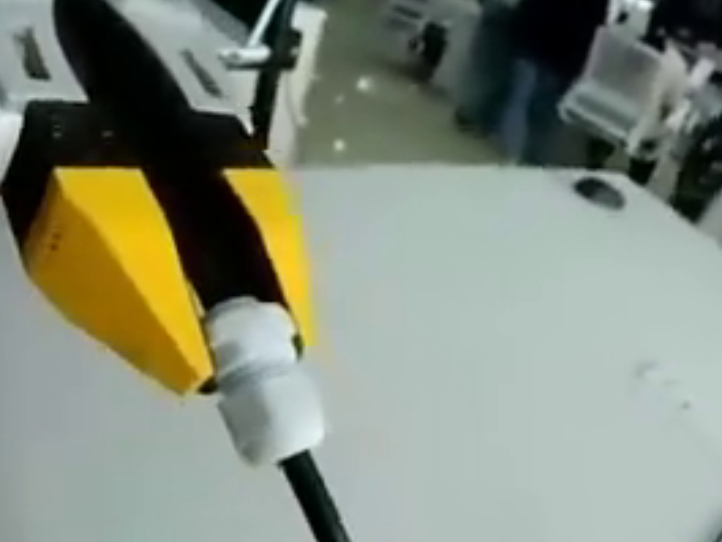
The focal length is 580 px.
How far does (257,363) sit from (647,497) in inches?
16.28

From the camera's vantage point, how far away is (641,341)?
1.951ft

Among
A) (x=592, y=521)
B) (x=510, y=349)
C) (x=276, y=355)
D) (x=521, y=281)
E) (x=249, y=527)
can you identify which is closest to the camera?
(x=276, y=355)

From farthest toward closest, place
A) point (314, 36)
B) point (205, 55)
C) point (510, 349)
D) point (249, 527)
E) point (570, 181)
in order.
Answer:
point (314, 36)
point (570, 181)
point (510, 349)
point (249, 527)
point (205, 55)

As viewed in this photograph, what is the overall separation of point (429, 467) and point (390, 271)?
241 mm

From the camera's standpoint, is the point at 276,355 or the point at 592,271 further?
the point at 592,271

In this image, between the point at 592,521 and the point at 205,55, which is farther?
the point at 592,521

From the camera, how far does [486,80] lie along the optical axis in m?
3.270

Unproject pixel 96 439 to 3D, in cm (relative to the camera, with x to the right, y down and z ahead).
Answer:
(-16.7, 10.4, 32.6)

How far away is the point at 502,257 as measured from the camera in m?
0.666

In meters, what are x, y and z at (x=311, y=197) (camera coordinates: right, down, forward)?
(-0.057, -0.087, 0.671)

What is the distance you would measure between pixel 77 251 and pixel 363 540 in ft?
0.910

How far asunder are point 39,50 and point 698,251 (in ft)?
3.482

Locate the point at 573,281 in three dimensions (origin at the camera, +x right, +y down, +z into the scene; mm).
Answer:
(258, 10, 668)

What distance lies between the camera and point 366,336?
0.481m

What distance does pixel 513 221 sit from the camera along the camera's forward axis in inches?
30.22

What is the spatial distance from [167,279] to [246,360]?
22 millimetres

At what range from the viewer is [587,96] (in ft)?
9.078

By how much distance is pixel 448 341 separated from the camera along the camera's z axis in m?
0.503

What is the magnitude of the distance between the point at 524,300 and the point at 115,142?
53.5cm

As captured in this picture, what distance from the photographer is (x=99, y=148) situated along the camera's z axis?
110 millimetres

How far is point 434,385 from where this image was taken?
450mm

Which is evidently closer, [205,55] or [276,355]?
[276,355]
